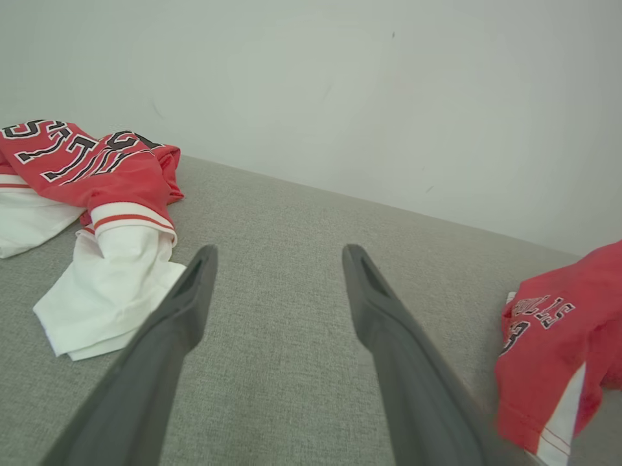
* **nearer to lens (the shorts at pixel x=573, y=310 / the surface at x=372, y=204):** the shorts at pixel x=573, y=310
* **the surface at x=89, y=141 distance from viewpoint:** 10.4 inches
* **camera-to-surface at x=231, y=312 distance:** 8.0 inches
